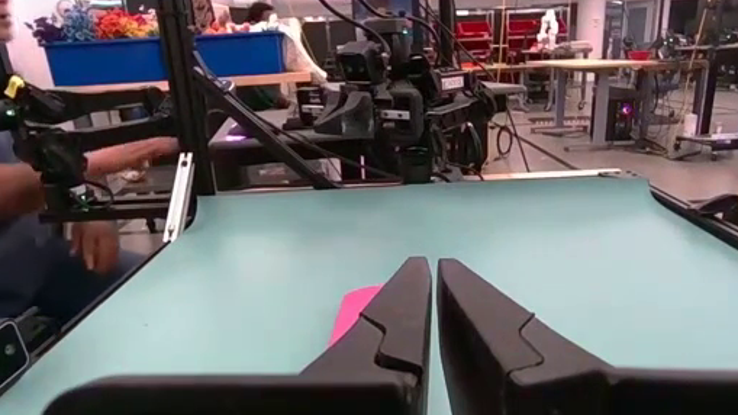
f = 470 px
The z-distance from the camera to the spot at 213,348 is 42.3 cm.
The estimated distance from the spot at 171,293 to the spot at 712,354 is 51.7 cm.
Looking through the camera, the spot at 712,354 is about 38.1 cm away.
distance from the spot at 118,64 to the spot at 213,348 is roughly 183.9 cm
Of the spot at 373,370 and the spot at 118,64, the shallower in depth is the spot at 373,370.
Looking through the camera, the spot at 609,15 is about 440.9 cm away.
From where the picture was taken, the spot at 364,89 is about 62.4 cm away.
